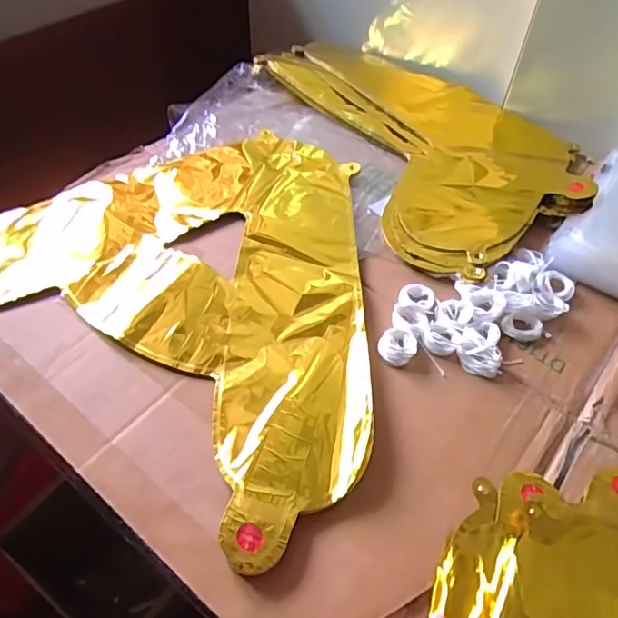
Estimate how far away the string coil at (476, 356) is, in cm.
40.7
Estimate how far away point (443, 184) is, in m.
0.583
